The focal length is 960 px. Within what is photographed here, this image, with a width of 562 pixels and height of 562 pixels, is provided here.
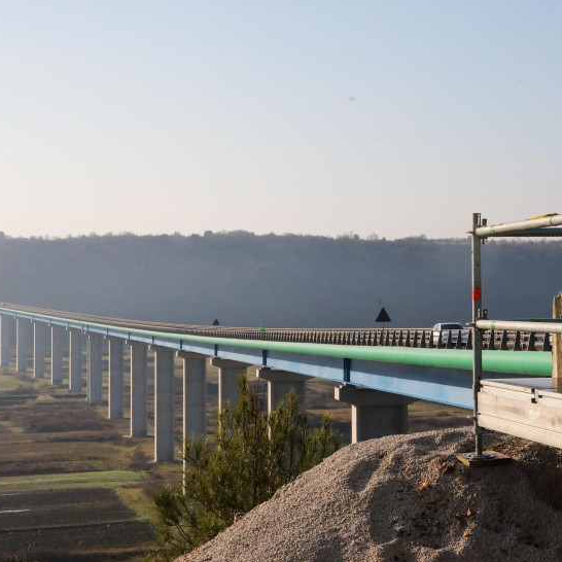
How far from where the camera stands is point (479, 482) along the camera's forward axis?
10194 millimetres

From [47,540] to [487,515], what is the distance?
39.8 meters

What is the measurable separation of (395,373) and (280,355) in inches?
734

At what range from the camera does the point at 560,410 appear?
8815 millimetres

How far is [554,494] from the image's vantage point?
10.1 metres

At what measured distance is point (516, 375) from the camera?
907 inches

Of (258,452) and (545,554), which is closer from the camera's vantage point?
(545,554)

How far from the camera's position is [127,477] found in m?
66.8

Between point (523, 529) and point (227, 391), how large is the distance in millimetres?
57370

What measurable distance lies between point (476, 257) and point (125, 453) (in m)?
70.8

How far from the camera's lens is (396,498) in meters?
10.3

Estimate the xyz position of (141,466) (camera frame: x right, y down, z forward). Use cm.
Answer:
(-1054, 1405, 7251)

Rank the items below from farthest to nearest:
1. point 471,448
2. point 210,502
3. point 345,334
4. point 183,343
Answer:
point 183,343, point 345,334, point 210,502, point 471,448

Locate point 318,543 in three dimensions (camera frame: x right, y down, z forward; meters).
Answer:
(0.39, 2.71, 9.84)

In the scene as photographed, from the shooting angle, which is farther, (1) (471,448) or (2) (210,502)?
(2) (210,502)

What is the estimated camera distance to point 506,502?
9.83 m

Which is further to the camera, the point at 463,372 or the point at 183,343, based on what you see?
the point at 183,343

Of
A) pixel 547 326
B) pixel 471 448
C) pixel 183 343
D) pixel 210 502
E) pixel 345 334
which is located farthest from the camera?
pixel 183 343

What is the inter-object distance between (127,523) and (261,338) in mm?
12576

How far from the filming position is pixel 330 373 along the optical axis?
1568 inches

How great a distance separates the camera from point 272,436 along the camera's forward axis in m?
23.5

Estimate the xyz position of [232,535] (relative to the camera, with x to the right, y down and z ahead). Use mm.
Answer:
(-586, 3054, 11476)

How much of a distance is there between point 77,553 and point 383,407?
16.1 m
